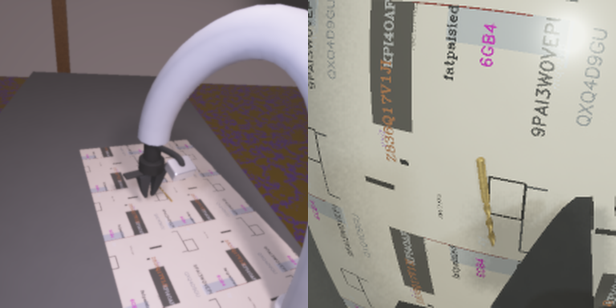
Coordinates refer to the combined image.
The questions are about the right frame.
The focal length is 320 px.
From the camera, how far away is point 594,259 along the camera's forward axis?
0.213 metres

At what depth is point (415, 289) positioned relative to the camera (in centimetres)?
31.0

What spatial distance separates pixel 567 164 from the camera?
0.183 metres

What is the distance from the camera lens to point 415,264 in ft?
0.936

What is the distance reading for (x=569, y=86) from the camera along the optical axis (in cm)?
16.0

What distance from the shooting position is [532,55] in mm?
160

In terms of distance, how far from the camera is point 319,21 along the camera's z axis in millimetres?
204

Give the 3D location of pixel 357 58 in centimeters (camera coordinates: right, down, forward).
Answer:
(-7.4, -5.9, 20.4)

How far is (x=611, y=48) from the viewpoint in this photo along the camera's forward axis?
0.466ft

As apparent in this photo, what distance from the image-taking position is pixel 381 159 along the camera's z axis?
0.236 m
